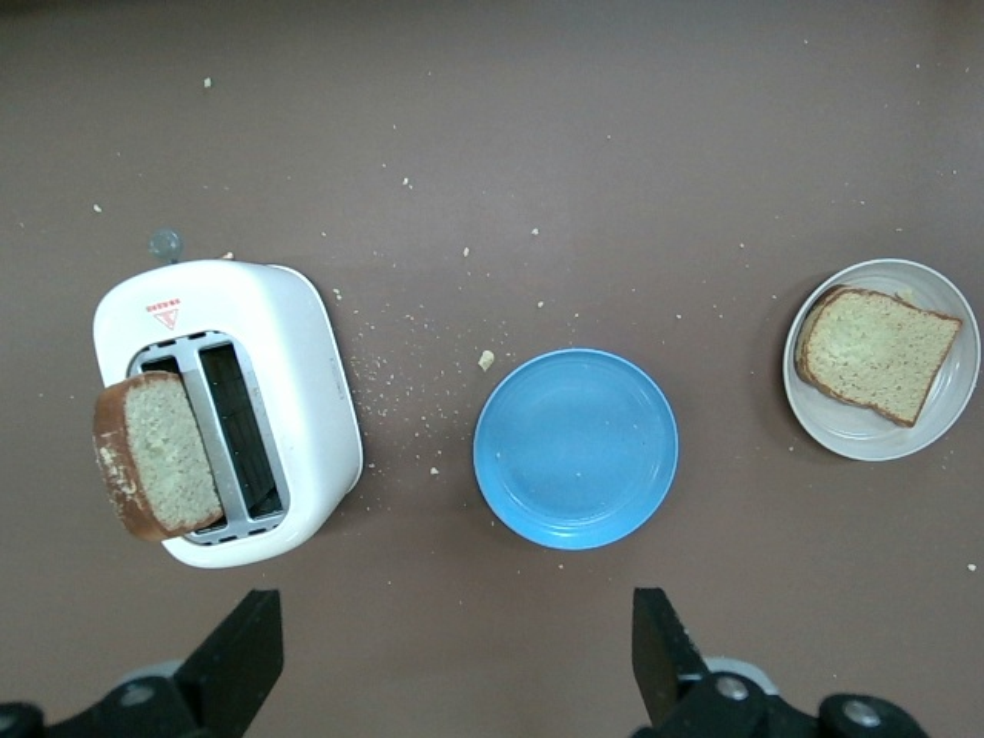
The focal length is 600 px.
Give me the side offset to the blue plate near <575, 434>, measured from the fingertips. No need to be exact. Right by 9 cm
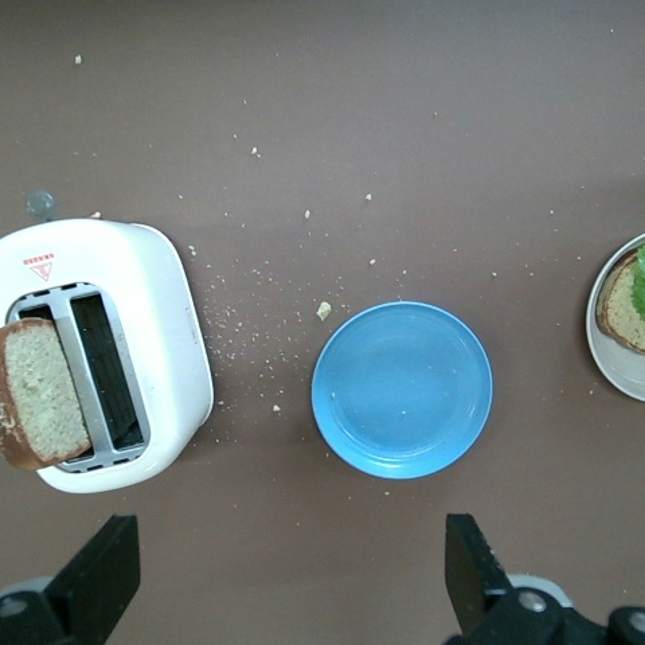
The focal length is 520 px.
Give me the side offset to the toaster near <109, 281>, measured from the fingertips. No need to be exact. Left by 16 cm
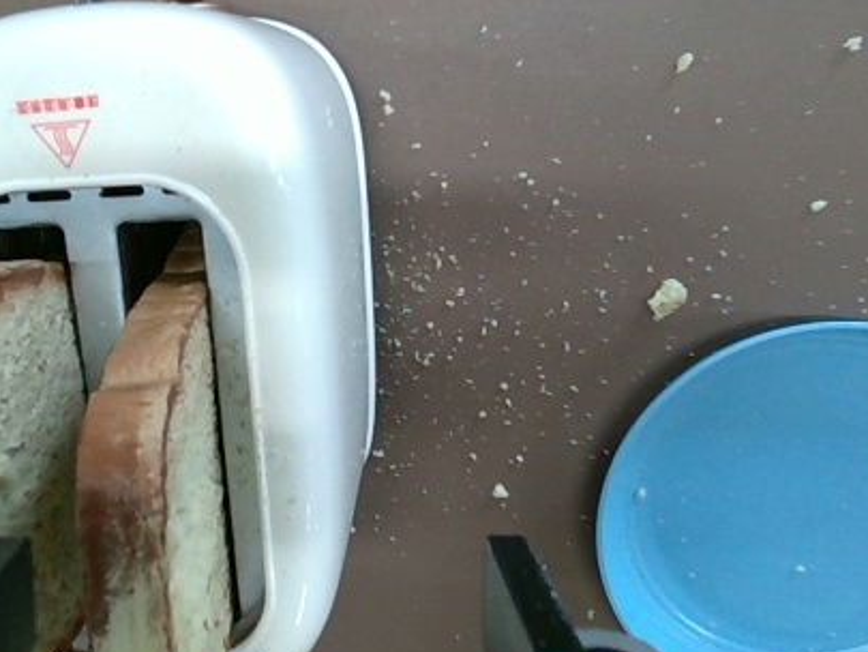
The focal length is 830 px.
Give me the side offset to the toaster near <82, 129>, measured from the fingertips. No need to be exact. Left by 5 cm
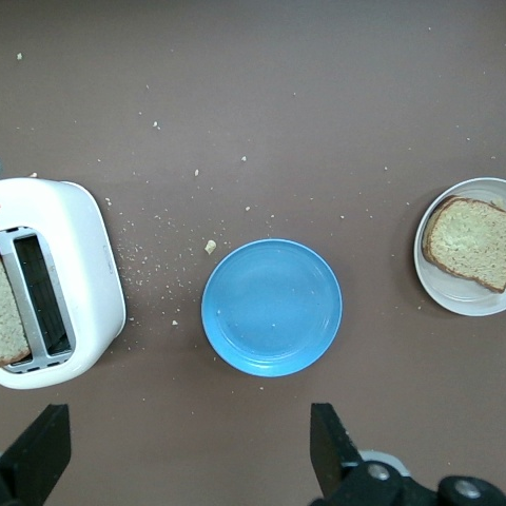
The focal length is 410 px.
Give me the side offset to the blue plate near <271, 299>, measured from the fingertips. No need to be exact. Right by 9 cm
